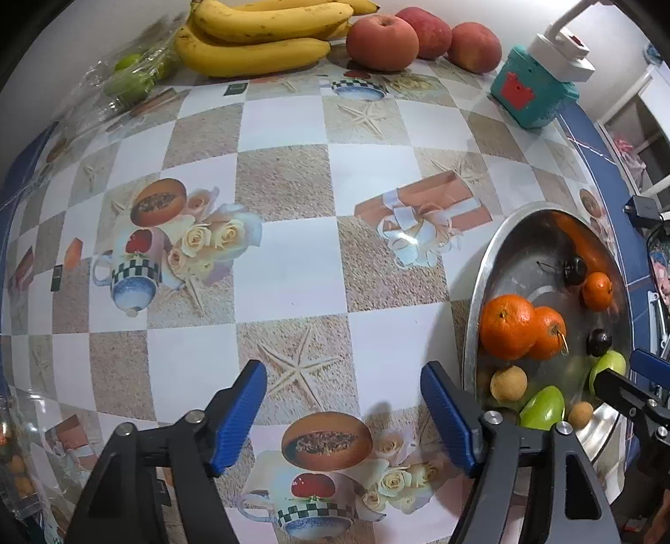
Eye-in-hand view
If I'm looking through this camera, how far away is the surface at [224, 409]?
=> Approximately 7.9 cm.
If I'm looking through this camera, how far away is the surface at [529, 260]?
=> Approximately 17.2 cm.
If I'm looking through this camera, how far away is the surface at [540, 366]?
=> Approximately 15.0 cm.
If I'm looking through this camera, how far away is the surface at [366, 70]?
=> Approximately 21.7 cm.
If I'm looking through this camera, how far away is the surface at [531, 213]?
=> Approximately 14.6 cm.
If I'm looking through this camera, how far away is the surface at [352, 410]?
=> Approximately 13.8 cm.
